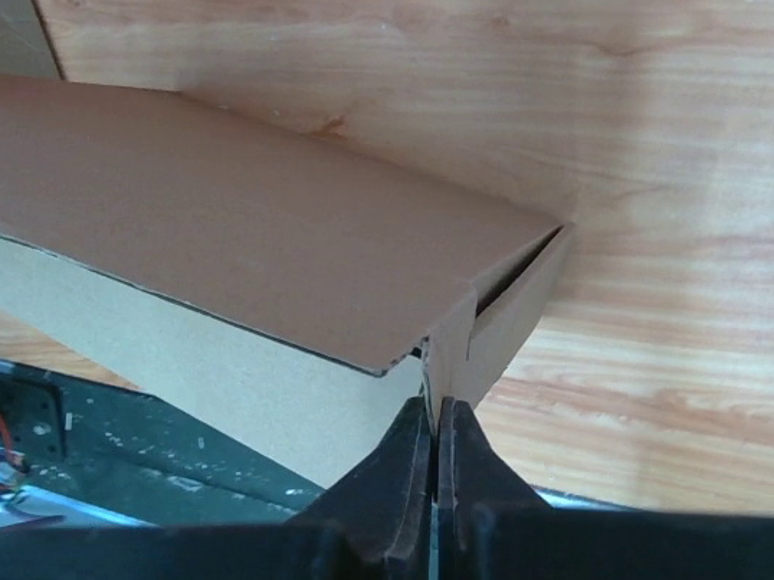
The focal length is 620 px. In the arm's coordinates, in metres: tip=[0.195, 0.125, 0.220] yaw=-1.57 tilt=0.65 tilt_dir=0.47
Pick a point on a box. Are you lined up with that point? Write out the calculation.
Box: at (298, 285)
Spot straight below the gripper: (552, 259)
Error right in the image ≈ -0.030 m
Error up in the image ≈ 0.029 m (measured parallel to the ground, though from here the point appears below the landing spot)
Image right, in the arm's axes = (cos(yaw), sin(yaw)) = (cos(-1.57), sin(-1.57)) = (0.001, -1.000)
Image up, in the arm's axes = (-sin(yaw), cos(yaw)) = (1.000, 0.001)
Move = error right * image right + error up * image up = -0.030 * (0.001, -1.000) + 0.029 * (1.000, 0.001) = (0.029, 0.030) m
New position = tip + move = (0.195, 0.125) + (0.029, 0.030) = (0.224, 0.155) m
Distance to move = sqrt(0.029^2 + 0.030^2) = 0.042 m
Lined up (within 0.02 m)? 0.042 >= 0.02, so no
